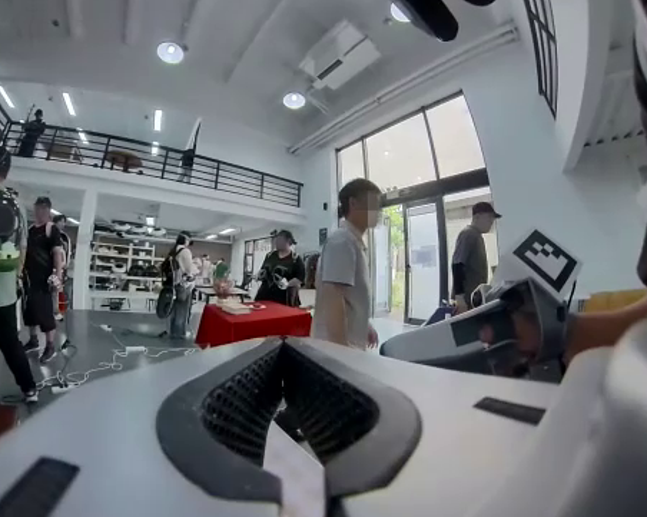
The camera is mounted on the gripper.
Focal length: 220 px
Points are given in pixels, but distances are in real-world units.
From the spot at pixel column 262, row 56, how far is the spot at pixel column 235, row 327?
I'd say 5.80 metres.

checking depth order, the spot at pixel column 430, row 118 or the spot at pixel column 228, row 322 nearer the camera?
Closer: the spot at pixel column 228, row 322

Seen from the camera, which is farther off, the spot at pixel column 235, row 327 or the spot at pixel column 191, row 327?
The spot at pixel column 191, row 327 is further away.

